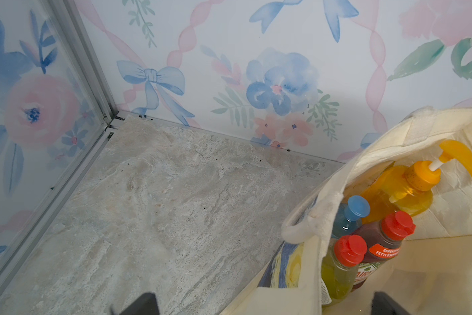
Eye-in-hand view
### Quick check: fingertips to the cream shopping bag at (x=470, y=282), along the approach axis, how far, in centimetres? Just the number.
13.4

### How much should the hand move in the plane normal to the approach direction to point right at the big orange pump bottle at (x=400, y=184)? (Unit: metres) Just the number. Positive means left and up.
-0.188, -0.065

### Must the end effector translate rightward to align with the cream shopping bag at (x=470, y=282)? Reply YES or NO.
YES

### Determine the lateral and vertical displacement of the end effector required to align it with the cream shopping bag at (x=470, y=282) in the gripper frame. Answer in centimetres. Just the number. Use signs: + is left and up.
-26.2, -15.6

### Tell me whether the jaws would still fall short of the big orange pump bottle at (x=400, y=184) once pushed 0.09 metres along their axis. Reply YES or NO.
YES

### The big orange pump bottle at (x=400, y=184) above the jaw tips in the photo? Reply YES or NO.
YES

